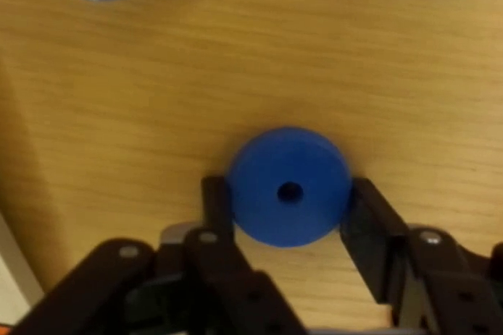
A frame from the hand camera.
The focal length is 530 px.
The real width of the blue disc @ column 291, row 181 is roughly 35 millimeters.
